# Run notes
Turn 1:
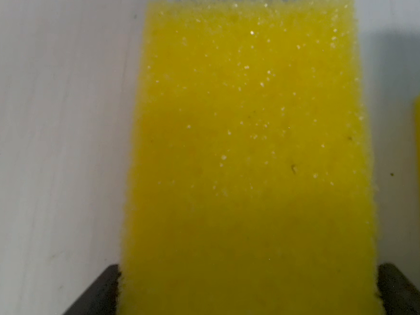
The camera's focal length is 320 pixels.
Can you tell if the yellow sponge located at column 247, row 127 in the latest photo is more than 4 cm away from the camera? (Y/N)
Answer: Y
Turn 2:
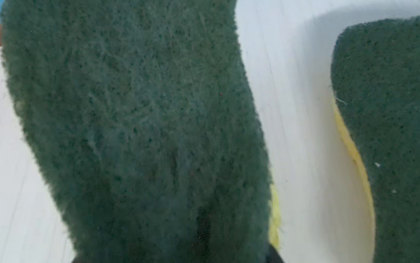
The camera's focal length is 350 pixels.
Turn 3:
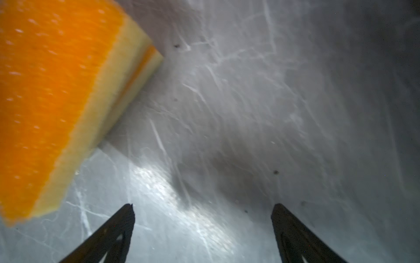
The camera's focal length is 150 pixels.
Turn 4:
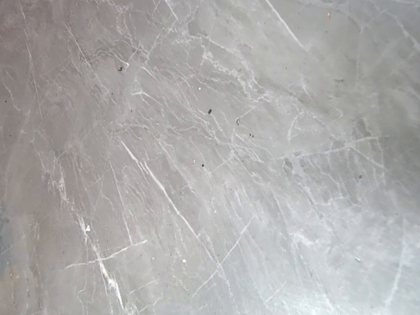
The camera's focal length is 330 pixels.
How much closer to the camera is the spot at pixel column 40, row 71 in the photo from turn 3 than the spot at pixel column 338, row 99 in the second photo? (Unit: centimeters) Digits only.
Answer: 9
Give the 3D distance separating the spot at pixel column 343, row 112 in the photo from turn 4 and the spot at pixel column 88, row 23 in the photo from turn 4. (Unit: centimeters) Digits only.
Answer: 31
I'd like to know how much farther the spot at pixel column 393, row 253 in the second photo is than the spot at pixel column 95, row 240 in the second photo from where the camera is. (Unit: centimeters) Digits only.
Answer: 5
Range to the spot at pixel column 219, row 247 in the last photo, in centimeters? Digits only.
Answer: 23
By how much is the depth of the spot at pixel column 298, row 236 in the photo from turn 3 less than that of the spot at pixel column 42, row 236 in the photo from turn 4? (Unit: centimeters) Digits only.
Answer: 35
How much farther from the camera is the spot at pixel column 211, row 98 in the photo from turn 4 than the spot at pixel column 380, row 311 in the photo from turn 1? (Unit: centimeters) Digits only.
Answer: 17
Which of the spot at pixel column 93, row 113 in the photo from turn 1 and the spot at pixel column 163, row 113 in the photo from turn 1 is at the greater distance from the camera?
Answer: spot at pixel column 93, row 113 in the photo from turn 1
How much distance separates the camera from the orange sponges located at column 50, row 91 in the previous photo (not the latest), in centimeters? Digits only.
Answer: 7
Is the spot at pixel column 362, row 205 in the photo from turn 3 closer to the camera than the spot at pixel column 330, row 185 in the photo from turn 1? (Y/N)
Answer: N
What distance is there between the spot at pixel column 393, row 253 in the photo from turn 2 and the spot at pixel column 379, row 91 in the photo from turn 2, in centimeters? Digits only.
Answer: 6
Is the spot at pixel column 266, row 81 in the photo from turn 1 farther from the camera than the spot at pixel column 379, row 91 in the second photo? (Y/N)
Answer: N
